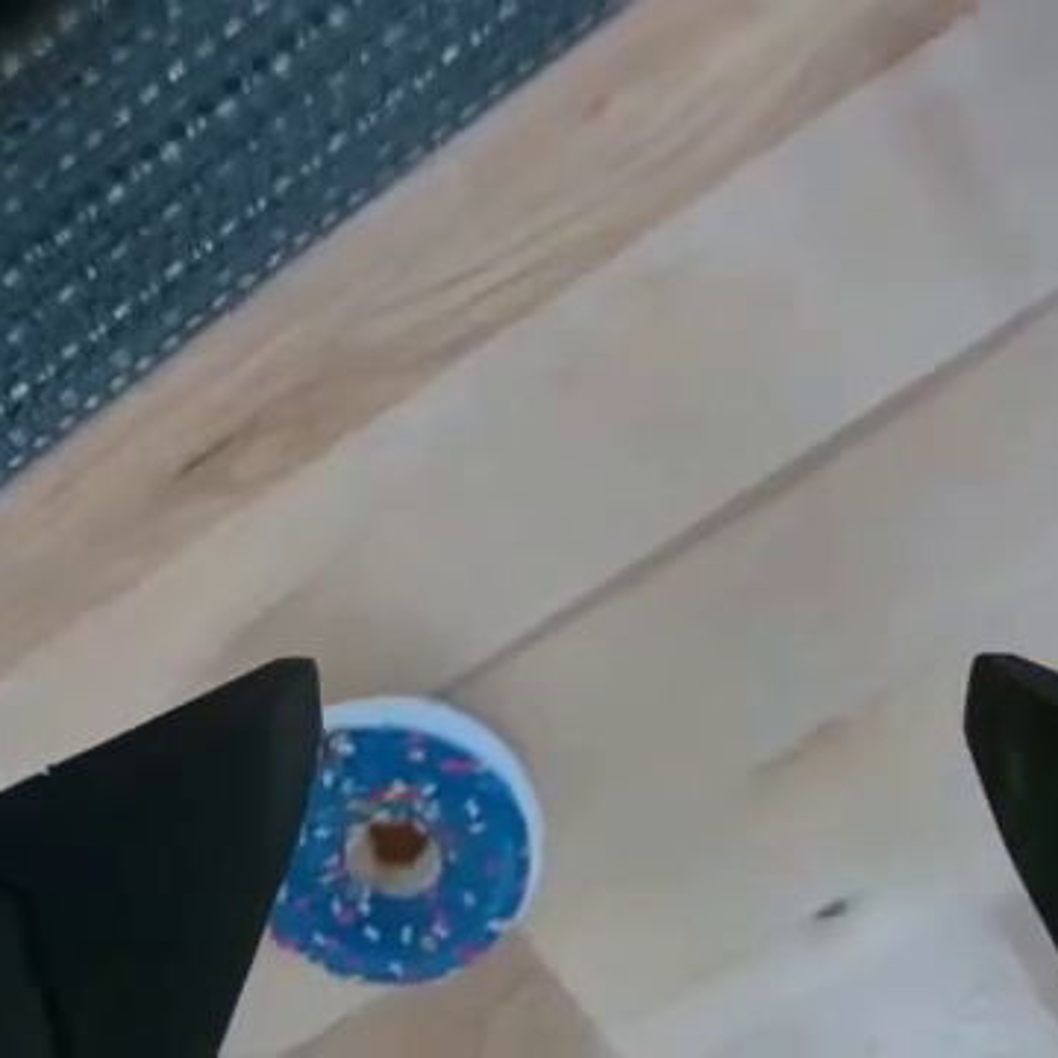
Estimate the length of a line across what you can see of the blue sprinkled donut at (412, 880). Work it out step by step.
Actual size ≈ 4.7 cm
Edge pixels: (382, 981), (454, 708)
Size in pixels = √((454 − 382)² + (981 − 708)²) = 282 px
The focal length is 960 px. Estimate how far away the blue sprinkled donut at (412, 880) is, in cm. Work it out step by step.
Depth = focal length × actual size ÷ size in pixels = 960 × 4.7 ÷ 282 = 16.0 cm
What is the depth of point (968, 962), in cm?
18.2
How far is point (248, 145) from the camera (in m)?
0.142
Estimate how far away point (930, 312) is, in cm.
15.3
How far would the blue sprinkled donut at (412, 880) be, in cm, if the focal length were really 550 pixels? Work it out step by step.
Depth = focal length × actual size ÷ size in pixels = 550 × 4.7 ÷ 282 = 9.2 cm
